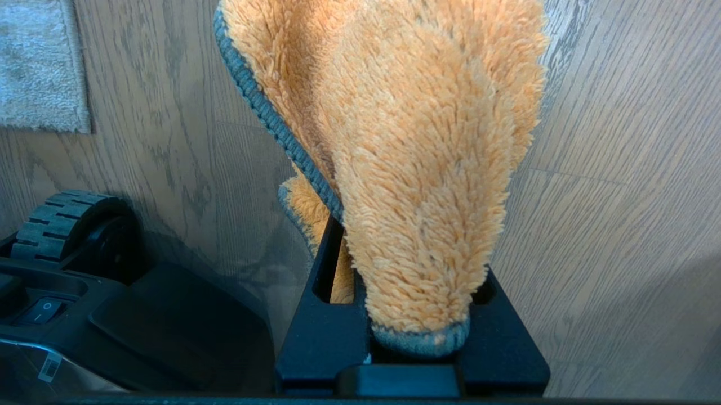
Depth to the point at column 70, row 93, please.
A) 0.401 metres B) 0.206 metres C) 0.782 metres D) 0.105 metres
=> A) 0.401 metres
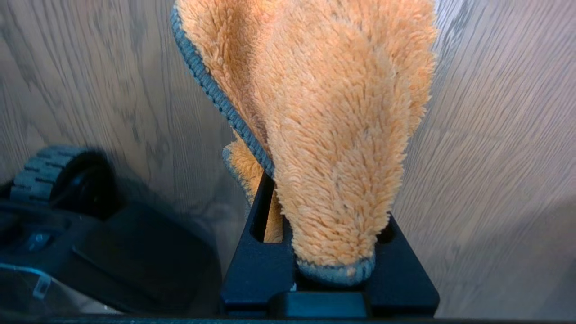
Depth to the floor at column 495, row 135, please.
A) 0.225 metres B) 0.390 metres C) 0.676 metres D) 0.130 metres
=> B) 0.390 metres
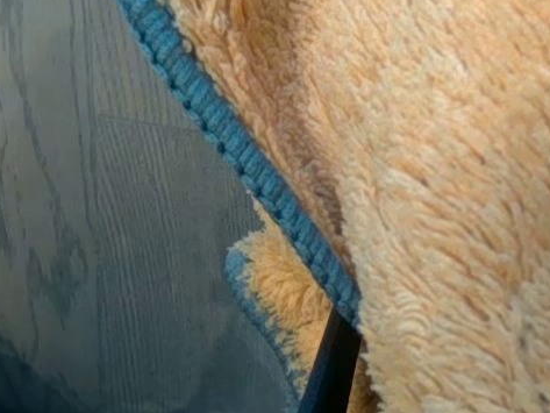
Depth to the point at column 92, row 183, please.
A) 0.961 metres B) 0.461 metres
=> B) 0.461 metres
